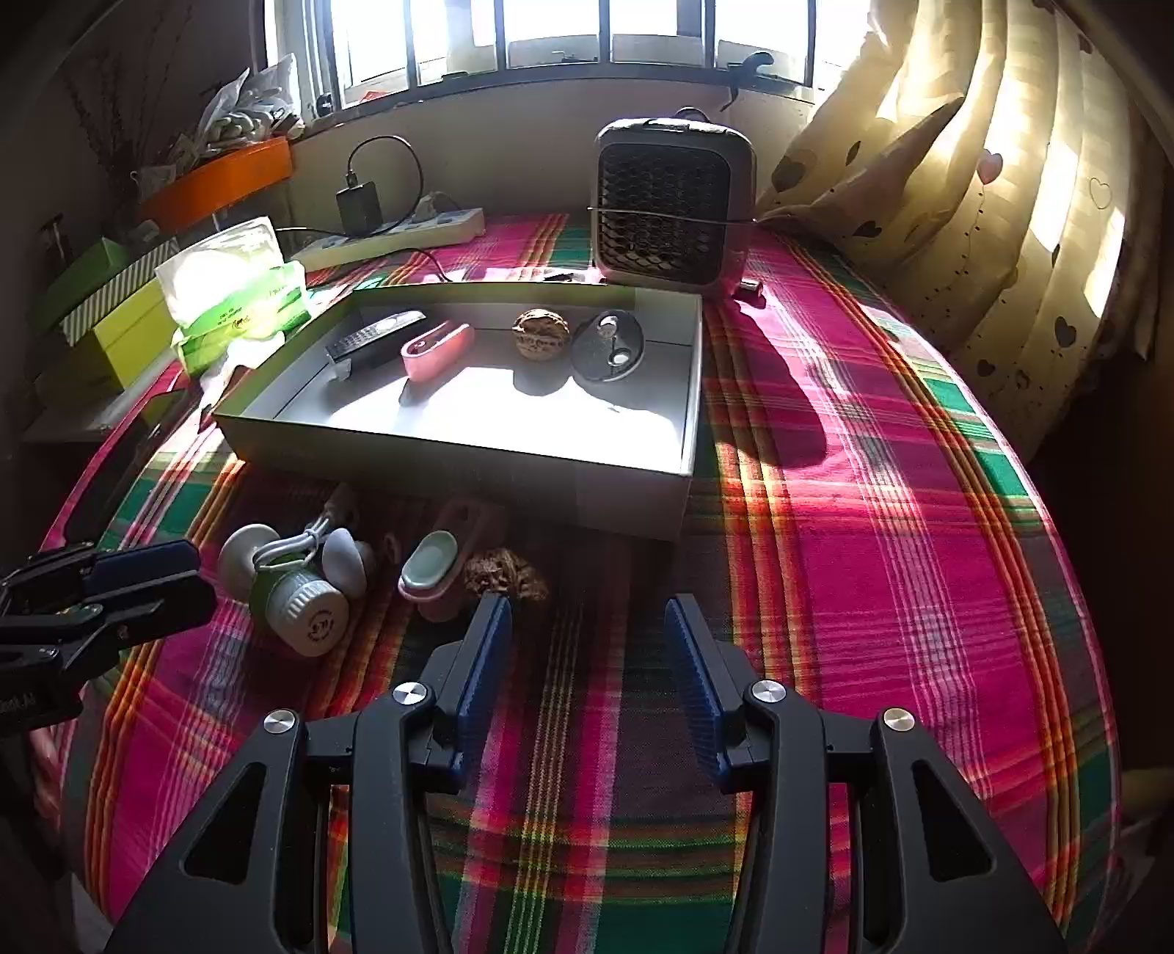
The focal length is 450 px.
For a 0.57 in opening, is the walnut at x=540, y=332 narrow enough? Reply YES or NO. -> NO.
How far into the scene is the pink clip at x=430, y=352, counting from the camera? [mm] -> ~232 mm.
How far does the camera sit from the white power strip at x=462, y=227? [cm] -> ~41.9 cm.
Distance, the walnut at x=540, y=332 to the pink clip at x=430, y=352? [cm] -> ~6.2 cm.
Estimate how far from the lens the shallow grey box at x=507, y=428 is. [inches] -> ~8.2 in.
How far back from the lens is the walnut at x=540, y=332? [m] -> ~0.231 m.
